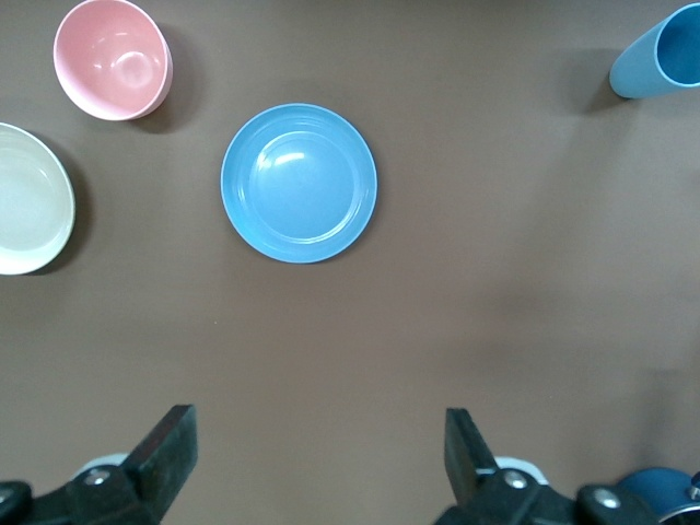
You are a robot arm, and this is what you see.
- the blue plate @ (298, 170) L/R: Left.
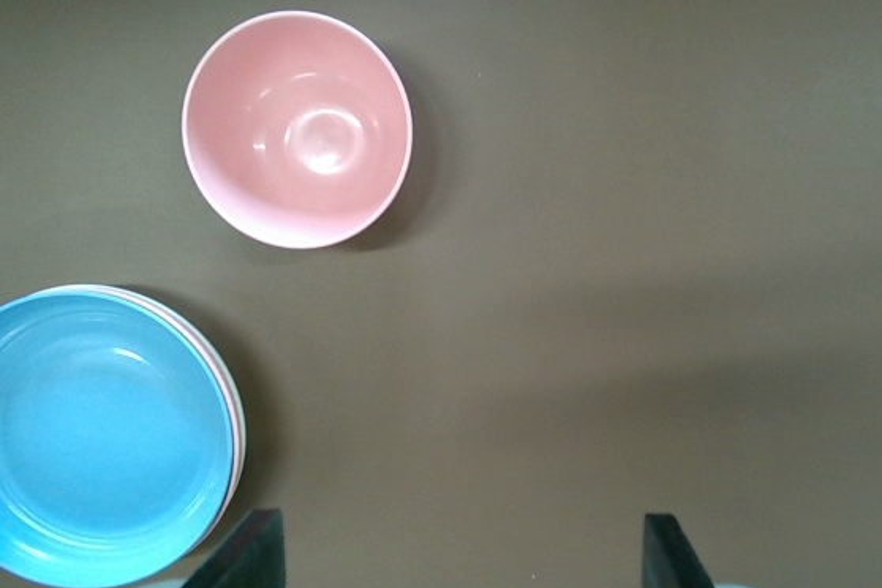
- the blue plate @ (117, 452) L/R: Left.
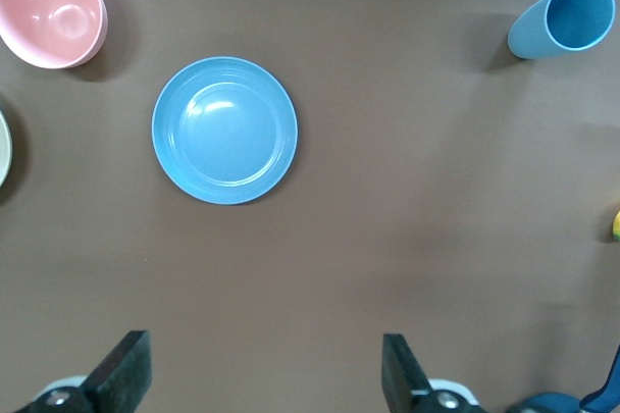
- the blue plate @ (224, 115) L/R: Left.
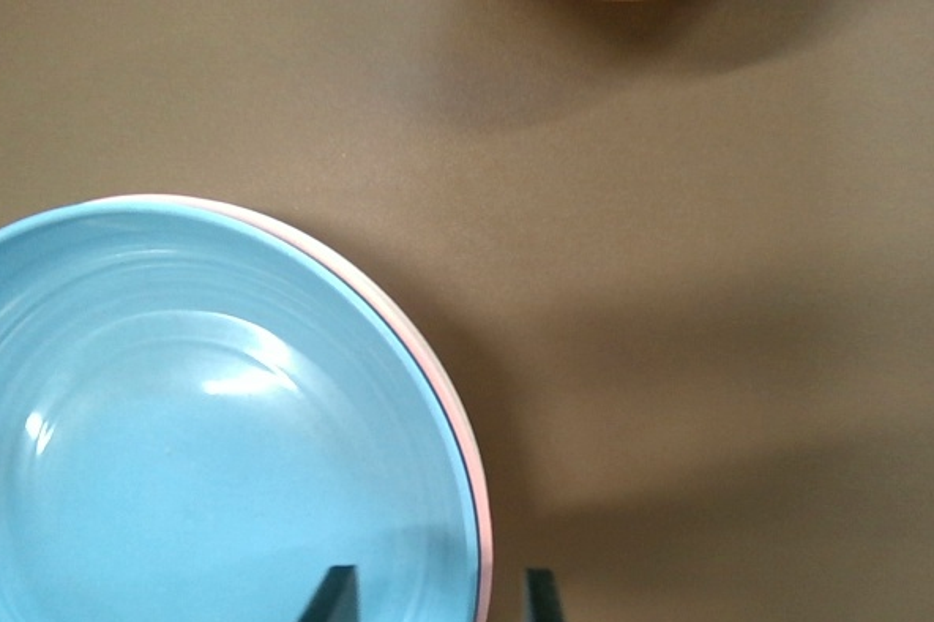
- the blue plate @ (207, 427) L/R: Left.
